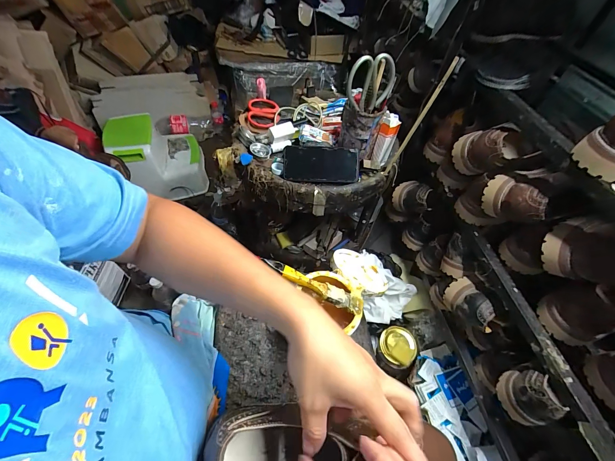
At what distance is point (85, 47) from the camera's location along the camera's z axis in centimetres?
116.6

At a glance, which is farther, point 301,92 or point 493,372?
point 301,92

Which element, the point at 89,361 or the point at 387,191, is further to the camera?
the point at 387,191

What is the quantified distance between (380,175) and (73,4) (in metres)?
1.374

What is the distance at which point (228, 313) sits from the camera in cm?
43.5

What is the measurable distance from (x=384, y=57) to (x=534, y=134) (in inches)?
11.05

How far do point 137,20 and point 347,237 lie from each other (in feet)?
4.147

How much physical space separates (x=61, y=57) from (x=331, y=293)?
1.552 m

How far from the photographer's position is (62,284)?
0.190 m

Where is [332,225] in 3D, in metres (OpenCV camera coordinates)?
(0.073, -0.015, 0.810)

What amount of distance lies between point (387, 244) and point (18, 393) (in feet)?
2.931

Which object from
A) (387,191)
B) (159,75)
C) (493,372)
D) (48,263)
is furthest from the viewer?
(159,75)

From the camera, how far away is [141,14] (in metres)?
1.148

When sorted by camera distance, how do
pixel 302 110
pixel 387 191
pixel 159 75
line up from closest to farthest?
1. pixel 302 110
2. pixel 387 191
3. pixel 159 75

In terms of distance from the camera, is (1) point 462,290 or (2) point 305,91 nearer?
(1) point 462,290

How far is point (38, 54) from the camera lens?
3.390ft

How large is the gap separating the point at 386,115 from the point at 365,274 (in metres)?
0.321

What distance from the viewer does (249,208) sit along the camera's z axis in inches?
32.42

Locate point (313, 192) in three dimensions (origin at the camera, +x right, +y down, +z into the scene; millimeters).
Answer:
(12, -76, 561)

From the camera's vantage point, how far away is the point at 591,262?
0.398 metres

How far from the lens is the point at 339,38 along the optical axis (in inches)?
41.99

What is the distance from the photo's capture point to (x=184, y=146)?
1239 millimetres

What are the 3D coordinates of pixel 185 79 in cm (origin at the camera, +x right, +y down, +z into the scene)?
(-57.5, -71.3, 130.8)
